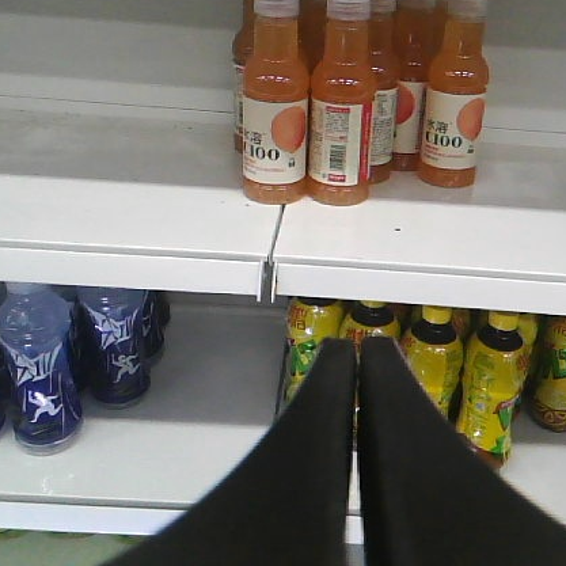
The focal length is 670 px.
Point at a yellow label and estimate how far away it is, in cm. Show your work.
Pixel: (494, 376)
Endpoints: (462, 390), (514, 400)
Size in the image = √((514 − 462)² + (400 − 390)²) = 53 px
Real size ≈ 5.4 cm
Distance from the camera = focal length × real size ÷ size in the image = 670 × 5.4 ÷ 53 = 68.3 cm
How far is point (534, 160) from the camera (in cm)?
82.5
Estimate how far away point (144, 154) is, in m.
0.759
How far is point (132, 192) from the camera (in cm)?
66.9
